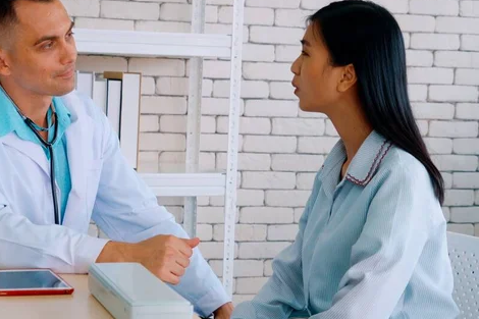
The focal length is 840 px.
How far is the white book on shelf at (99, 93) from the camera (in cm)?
289.6
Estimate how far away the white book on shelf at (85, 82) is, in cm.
287.5
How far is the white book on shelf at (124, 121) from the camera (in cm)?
291.8
